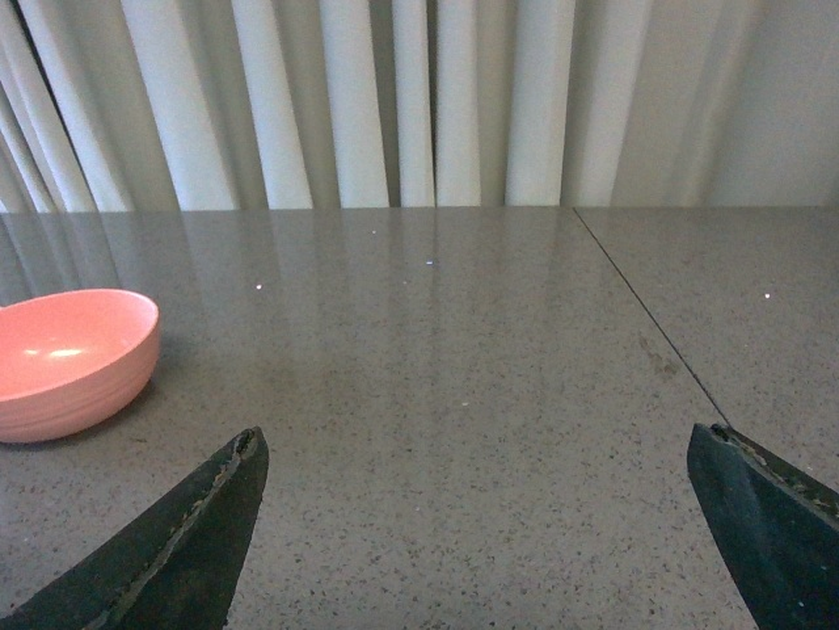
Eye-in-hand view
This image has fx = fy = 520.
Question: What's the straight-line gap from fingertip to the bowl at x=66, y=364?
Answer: The gap is 38.9 cm.

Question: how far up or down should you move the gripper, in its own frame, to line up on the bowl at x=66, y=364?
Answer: The gripper should go 14.9 cm down.

